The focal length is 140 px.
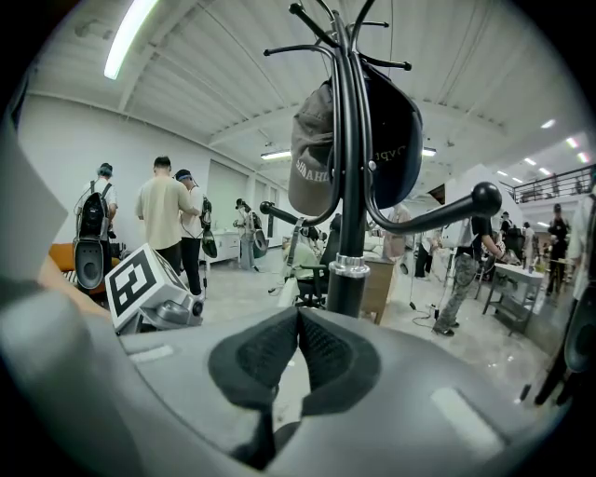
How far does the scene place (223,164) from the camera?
123.05 inches

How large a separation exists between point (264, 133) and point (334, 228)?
2438mm

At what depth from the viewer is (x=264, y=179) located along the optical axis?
4242mm

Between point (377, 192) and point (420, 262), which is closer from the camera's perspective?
point (377, 192)

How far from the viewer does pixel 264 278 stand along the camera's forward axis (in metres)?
2.665

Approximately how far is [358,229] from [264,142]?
3.494m

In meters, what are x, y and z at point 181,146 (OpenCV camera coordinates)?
(-2.411, -1.870, 2.080)

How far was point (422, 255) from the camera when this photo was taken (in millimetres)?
2748

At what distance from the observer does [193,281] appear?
4.899 ft

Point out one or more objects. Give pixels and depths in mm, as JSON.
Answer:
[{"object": "dark cap", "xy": [313, 158], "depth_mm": 206}]

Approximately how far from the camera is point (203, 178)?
8.903ft

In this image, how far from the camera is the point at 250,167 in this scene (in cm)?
372.5

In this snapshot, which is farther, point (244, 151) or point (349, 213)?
point (244, 151)

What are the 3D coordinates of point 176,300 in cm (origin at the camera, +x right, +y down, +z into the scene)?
(-13.7, 7.0, 12.0)

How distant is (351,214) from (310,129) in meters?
0.183

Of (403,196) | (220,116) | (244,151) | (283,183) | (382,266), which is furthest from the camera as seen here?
(283,183)

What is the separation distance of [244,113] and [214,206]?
2.211 metres

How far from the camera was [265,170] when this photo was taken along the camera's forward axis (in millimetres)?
3921
